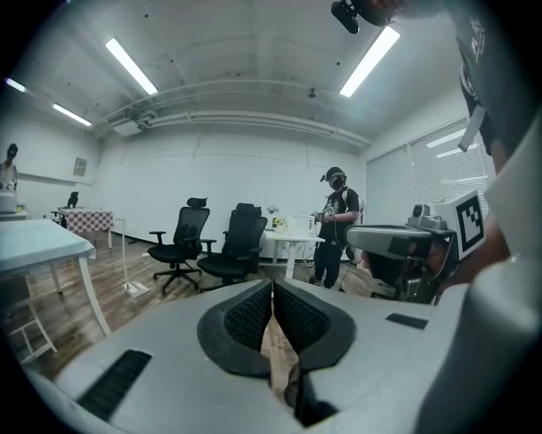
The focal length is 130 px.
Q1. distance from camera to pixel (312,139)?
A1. 2.60 metres

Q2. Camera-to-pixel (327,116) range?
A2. 2.31 metres

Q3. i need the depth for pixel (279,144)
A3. 2.55 metres

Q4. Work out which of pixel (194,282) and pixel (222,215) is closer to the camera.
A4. pixel (194,282)

